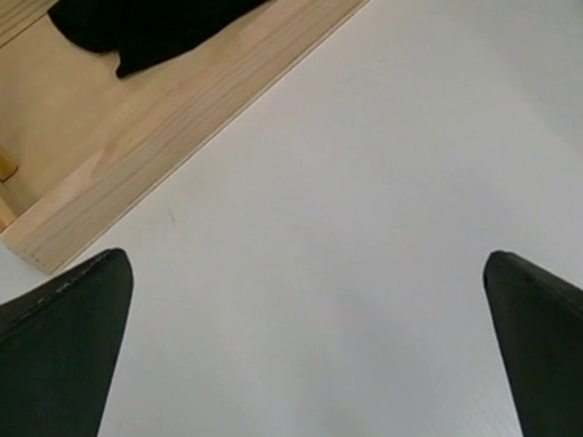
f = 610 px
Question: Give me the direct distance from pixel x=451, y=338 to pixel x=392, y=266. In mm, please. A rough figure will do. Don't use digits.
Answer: Fifty-eight millimetres.

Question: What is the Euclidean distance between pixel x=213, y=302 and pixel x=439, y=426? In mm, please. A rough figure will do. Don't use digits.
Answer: One hundred sixty-one millimetres.

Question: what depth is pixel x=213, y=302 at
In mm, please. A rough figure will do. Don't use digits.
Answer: Four hundred five millimetres.

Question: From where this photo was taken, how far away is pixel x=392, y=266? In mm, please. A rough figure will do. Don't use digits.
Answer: Three hundred ninety-two millimetres.

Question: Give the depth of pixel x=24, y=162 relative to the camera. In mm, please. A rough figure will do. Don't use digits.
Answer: Four hundred eighty millimetres.

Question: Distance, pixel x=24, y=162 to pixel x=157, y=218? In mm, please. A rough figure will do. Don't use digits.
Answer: One hundred twenty-seven millimetres.

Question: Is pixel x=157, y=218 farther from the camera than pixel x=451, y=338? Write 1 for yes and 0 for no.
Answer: 1

